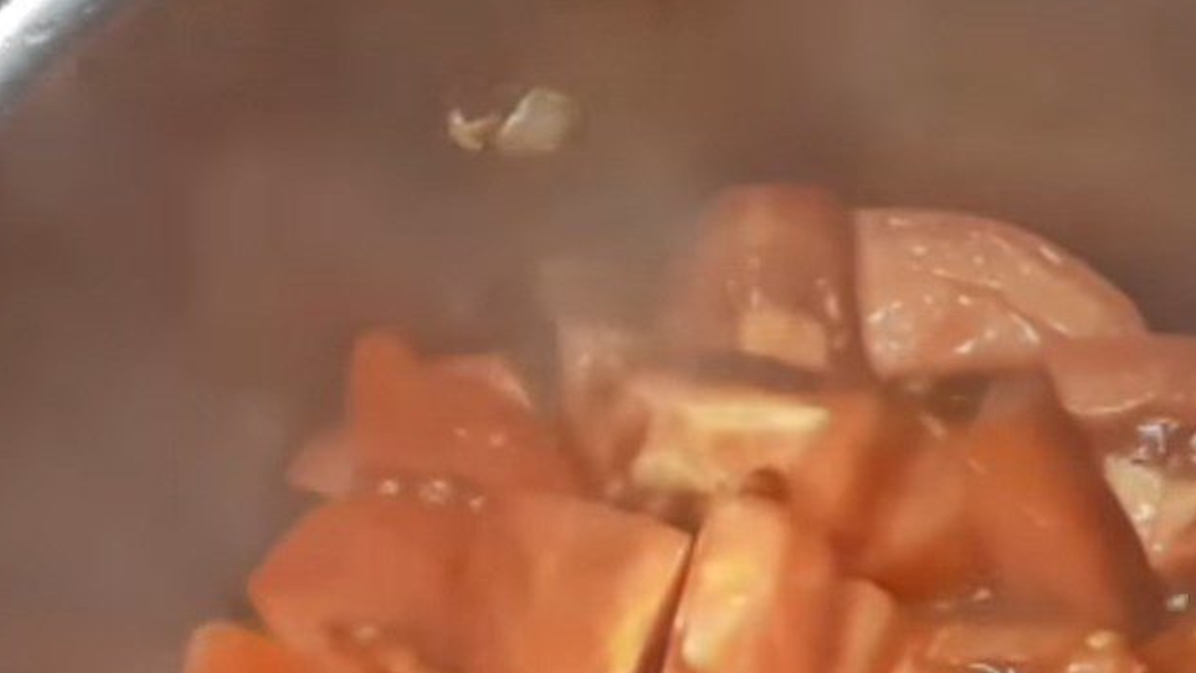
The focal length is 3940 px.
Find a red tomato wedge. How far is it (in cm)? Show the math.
Location: (481, 614)
Opposite edges: (250, 587), (662, 633)
Size in the image = √((662 − 250)² + (633 − 587)²) = 415 px
Real size ≈ 5.0 cm
Depth = focal length × real size ÷ size in the image = 3940 × 5.0 ÷ 415 = 47.5 cm
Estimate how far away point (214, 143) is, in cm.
45.3
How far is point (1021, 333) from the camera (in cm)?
48.1
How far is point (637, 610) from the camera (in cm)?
46.4
